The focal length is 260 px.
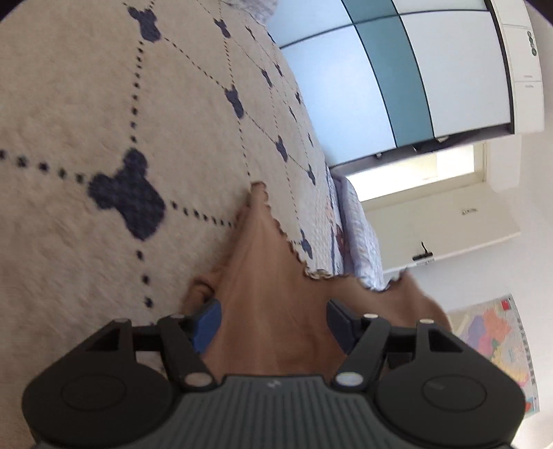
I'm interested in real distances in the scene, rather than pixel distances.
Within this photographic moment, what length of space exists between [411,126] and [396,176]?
4.756 feet

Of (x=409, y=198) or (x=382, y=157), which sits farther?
(x=409, y=198)

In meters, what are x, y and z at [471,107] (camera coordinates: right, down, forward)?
(1.348, -0.928, 1.189)

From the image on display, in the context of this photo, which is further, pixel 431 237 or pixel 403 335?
pixel 431 237

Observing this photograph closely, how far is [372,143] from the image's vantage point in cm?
155.8

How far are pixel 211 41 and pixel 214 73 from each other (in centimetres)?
9.1

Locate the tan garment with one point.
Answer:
(272,294)

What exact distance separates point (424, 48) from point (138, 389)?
1818mm

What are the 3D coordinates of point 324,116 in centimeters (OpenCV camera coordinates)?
(31.7, -79.7, 147.5)

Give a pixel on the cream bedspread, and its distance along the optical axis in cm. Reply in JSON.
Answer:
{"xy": [86, 103], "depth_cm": 12.2}

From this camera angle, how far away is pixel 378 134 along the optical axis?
1.505m

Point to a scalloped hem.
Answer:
(276, 225)

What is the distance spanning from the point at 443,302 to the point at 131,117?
7.188ft

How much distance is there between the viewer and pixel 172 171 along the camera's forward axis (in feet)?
0.653

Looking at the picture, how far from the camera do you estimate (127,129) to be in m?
0.157

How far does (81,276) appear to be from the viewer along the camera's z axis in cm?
10.7

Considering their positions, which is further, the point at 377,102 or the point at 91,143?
the point at 377,102

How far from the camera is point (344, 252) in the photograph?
3.042ft

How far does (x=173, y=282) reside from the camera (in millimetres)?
173

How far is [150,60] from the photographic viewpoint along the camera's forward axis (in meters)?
0.190
